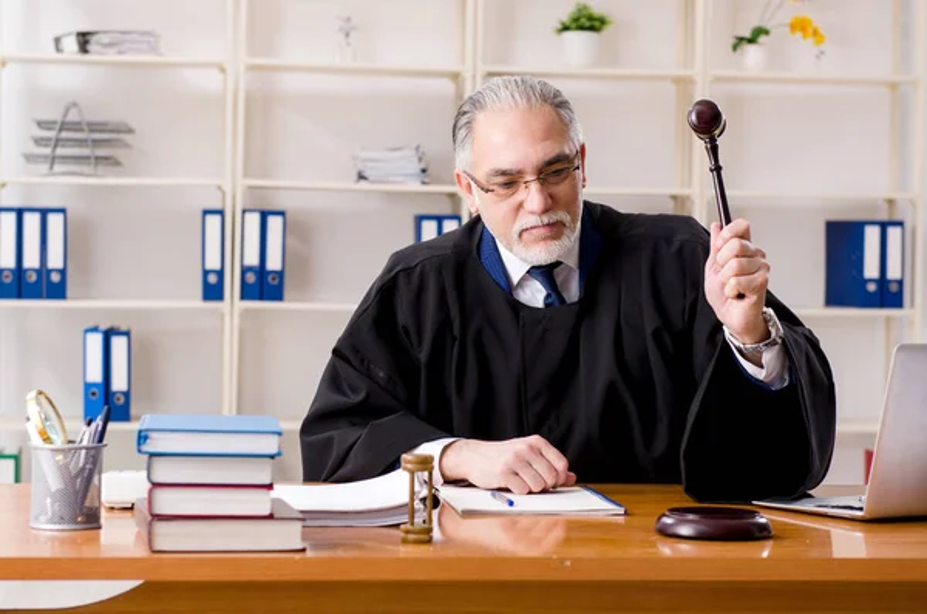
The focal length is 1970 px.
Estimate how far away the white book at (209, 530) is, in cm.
300.8
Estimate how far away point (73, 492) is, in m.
3.374
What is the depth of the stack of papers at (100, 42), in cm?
691.9
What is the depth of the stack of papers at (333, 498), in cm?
350.2
